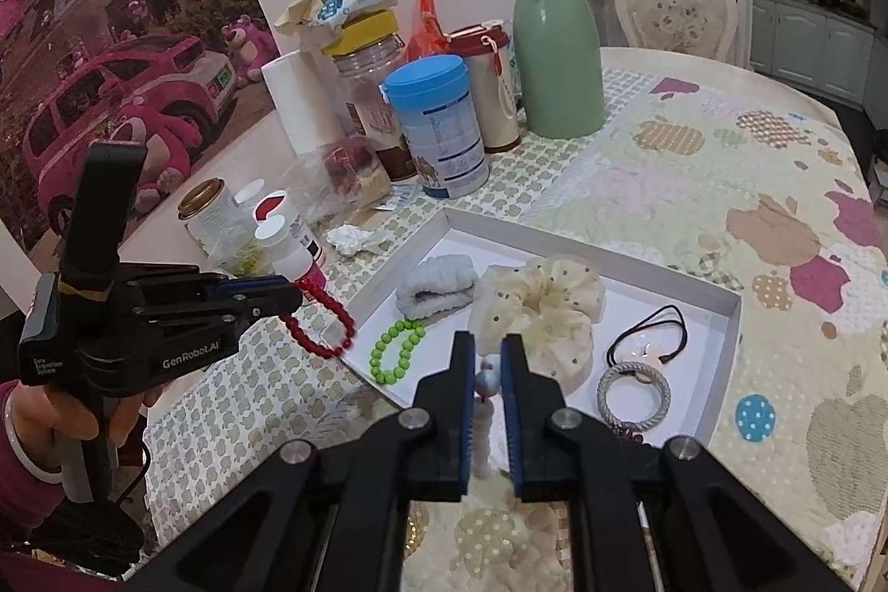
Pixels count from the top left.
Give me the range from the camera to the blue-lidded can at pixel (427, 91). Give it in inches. Somewhere near 16.0 inches.
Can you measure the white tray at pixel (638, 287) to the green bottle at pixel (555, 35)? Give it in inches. That's roughly 13.9 inches.
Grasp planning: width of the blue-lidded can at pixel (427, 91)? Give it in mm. Around 91 millimetres, I'd say.
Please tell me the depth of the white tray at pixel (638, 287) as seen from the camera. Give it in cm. It's 34.3 centimetres away.
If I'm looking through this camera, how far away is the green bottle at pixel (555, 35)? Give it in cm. 45.9 centimetres.
